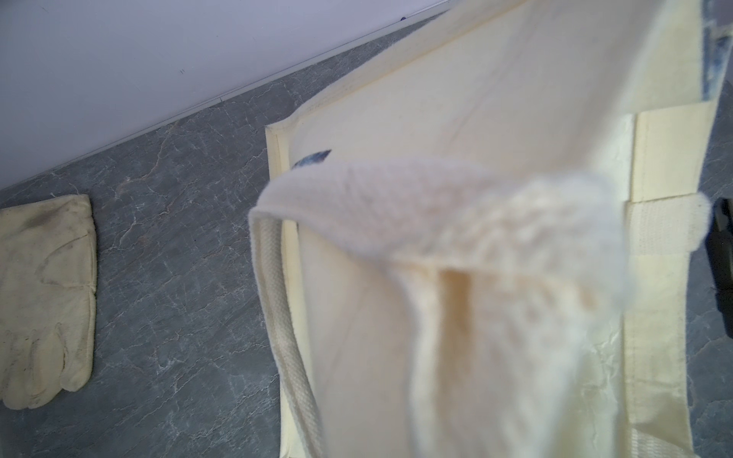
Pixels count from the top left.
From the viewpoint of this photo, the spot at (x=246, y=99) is 0.40 metres away.
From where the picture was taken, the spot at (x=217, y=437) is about 0.31 metres away.
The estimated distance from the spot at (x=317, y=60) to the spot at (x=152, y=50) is 0.22 metres.
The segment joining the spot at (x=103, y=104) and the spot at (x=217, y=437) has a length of 0.45 metres.
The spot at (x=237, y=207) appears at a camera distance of 0.37 metres.
